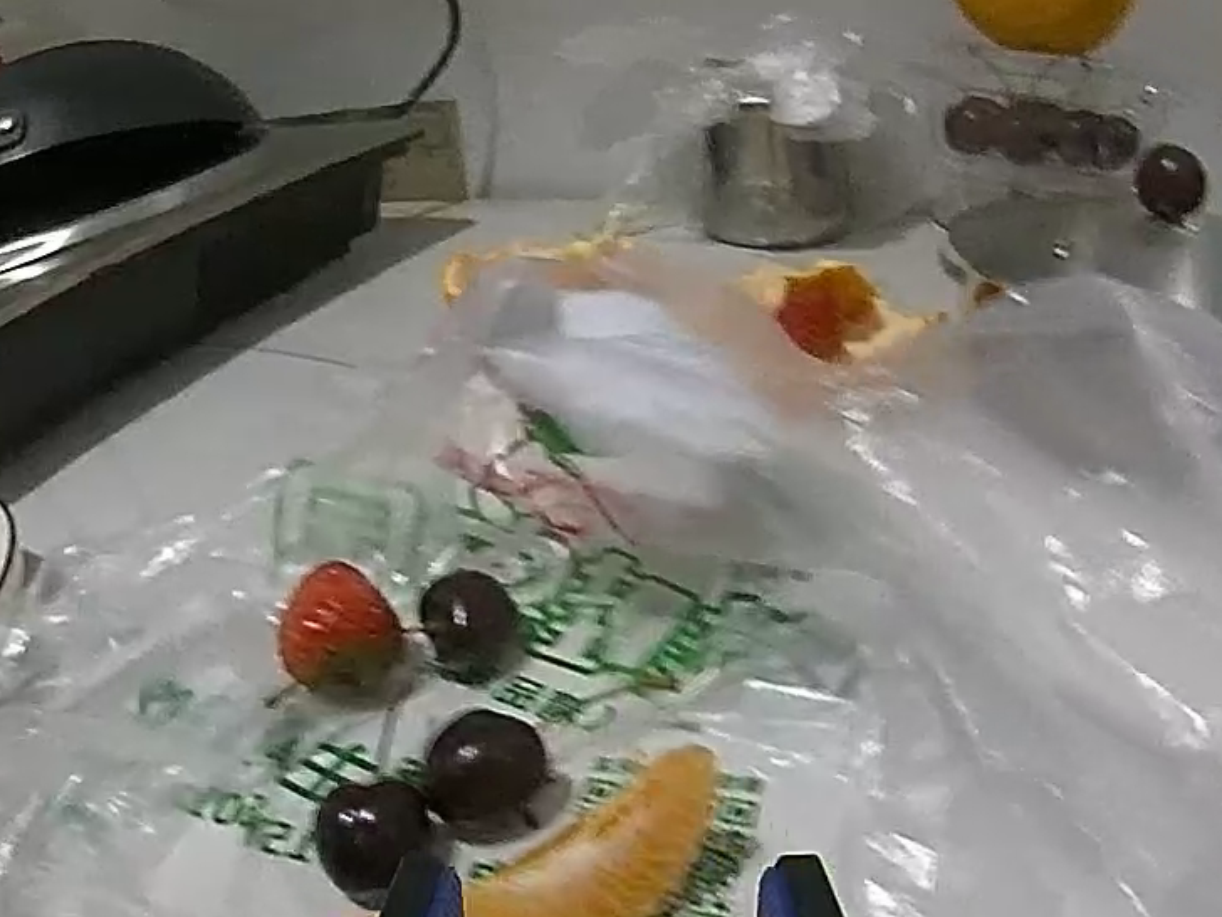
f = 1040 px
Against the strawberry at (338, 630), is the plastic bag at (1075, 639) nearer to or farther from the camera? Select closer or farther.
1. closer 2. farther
1
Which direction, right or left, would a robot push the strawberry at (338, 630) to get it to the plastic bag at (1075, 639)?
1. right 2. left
1
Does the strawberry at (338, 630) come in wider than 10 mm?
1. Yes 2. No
1
